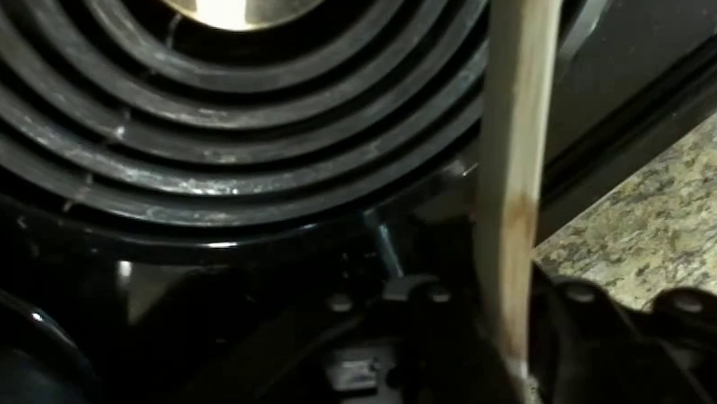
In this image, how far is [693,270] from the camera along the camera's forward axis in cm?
39.9

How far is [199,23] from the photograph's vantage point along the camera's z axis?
170mm

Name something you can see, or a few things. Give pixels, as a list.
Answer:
- cooking stick (525, 83)

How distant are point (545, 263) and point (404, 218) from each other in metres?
0.155

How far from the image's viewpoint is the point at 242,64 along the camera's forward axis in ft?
0.595

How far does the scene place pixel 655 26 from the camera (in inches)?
8.77

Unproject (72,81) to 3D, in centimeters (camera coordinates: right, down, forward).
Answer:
(-7.4, -3.1, 17.1)

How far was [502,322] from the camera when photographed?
133 millimetres

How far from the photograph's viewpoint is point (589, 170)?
0.246 meters

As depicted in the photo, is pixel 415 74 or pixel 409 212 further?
pixel 409 212

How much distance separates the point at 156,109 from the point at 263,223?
2.34 inches

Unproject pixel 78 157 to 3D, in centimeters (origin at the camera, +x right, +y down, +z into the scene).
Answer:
(-7.6, -1.2, 18.1)

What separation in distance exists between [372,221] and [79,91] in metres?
0.105

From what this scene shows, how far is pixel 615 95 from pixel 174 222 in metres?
0.158

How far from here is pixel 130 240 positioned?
21.0cm

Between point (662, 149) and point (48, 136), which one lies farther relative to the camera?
point (662, 149)

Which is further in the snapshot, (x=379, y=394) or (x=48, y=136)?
(x=48, y=136)

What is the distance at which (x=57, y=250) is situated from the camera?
0.697ft
